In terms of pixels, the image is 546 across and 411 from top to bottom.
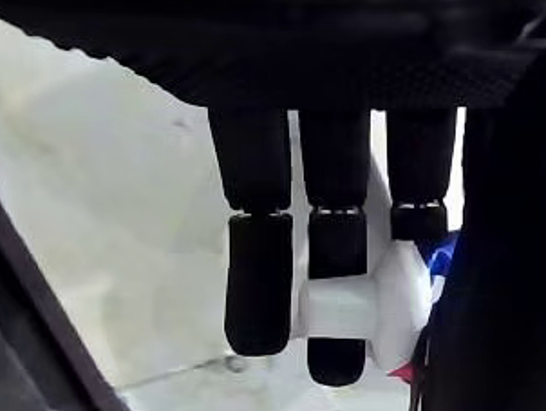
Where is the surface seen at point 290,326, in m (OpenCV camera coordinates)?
(0.004, 0.032, 0.142)

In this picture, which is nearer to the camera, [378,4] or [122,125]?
[378,4]

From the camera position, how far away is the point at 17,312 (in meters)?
0.262

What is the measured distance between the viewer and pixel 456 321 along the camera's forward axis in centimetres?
6.3

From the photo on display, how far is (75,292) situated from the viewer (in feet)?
0.798

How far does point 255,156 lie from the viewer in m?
0.126

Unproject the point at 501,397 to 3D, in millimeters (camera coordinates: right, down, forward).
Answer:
(26, 22, 57)

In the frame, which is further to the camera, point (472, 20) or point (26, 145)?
point (26, 145)

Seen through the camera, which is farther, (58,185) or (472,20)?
(58,185)

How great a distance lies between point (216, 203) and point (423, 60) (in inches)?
5.73

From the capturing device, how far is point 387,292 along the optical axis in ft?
0.394

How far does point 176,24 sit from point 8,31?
17.9 cm

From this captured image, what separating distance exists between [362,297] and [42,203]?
0.154 metres

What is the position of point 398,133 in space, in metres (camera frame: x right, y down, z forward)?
(0.028, -0.016, 0.123)

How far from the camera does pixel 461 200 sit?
0.439ft

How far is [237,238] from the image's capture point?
0.139 m

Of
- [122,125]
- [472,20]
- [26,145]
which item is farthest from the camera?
[26,145]

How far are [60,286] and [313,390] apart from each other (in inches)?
4.37

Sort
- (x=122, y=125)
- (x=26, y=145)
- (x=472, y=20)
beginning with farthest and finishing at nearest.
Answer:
(x=26, y=145) > (x=122, y=125) > (x=472, y=20)

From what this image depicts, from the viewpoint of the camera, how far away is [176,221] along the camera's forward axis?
0.693 ft

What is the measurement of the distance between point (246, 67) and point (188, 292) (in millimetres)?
155

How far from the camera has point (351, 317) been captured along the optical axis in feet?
0.417

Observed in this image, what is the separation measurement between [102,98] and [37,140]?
3.5 cm
